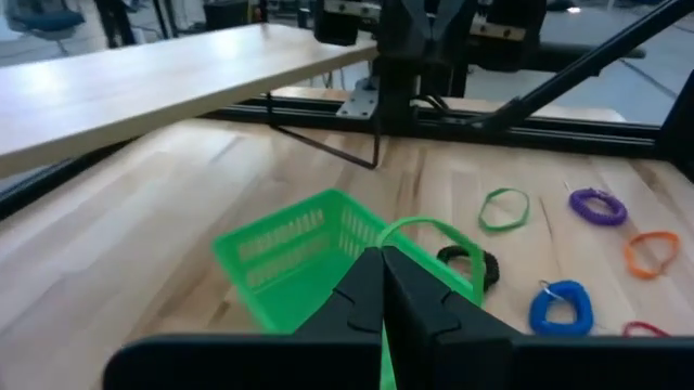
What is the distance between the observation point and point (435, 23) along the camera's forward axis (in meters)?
0.24

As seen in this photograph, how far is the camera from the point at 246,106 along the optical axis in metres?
0.57

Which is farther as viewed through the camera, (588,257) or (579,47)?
(579,47)

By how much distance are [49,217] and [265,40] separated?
0.29m

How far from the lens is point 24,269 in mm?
301

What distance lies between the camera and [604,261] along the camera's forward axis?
0.30m

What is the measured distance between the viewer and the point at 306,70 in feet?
0.97

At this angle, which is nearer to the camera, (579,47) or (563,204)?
(563,204)

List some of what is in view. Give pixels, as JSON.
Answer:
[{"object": "light green band", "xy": [504, 208]}, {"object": "thin green rubber band", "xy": [427, 230]}, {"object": "purple band", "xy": [596, 204]}]

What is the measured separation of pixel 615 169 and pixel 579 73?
0.13 m

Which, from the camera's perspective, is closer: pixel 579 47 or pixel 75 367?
pixel 75 367

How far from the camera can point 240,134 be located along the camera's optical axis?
0.53m

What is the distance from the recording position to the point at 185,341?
0.111 feet

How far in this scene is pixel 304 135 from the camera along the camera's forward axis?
1.705 feet

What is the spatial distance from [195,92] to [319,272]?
0.17 m

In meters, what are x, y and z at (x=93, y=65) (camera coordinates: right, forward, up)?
(-0.221, 0.300, 0.115)

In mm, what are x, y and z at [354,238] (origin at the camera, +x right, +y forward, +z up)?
(3, 287, -33)

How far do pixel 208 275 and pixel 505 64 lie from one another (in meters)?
0.32
